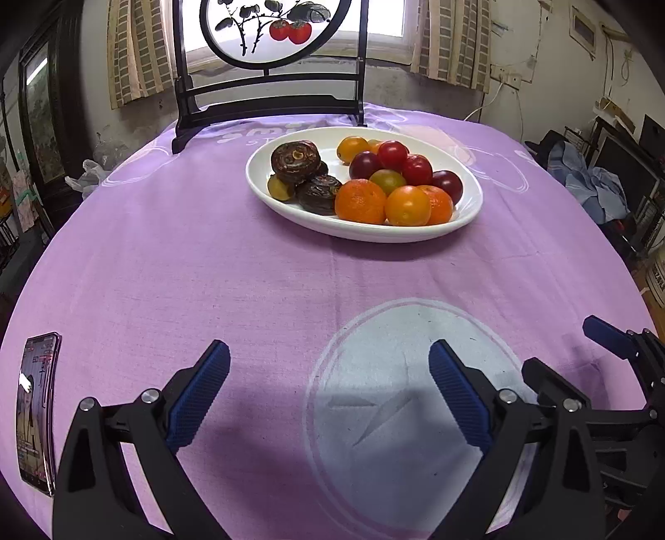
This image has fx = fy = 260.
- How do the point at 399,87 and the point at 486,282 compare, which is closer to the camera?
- the point at 486,282
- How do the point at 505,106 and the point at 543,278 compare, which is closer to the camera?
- the point at 543,278
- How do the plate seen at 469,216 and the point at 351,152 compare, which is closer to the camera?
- the plate seen at 469,216
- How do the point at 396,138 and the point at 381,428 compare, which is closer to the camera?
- the point at 381,428
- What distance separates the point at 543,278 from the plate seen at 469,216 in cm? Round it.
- ~11 centimetres
